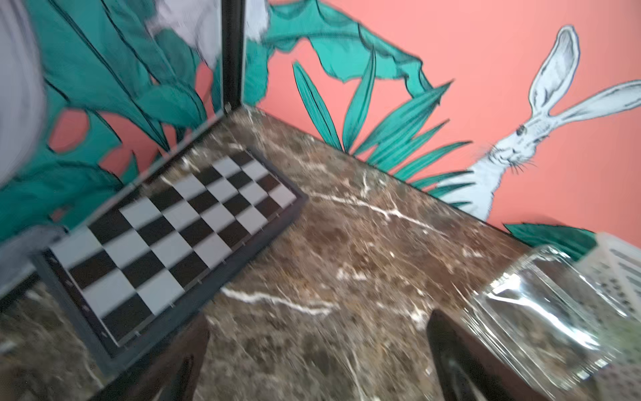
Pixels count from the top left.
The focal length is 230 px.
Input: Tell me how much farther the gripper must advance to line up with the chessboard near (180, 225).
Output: Approx. 14.6 cm
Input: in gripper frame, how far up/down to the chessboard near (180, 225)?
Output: Down 5.4 cm
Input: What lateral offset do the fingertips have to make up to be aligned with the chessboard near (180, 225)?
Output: Left 14.9 cm
